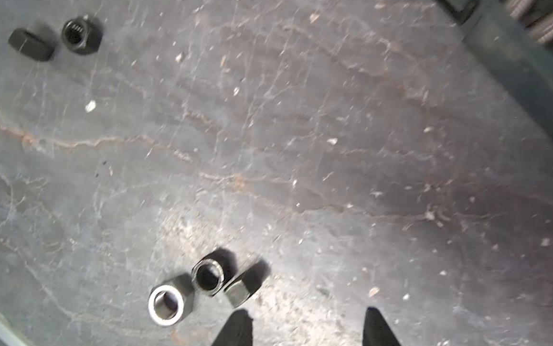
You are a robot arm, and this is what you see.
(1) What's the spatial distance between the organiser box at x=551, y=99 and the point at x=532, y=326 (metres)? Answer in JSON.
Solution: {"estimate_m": 0.120}
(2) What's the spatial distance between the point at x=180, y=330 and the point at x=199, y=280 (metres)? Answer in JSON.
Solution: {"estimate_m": 0.040}
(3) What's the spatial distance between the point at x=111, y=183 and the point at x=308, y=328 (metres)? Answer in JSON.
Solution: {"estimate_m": 0.160}
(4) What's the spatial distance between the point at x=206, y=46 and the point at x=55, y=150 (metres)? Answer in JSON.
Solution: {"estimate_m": 0.130}
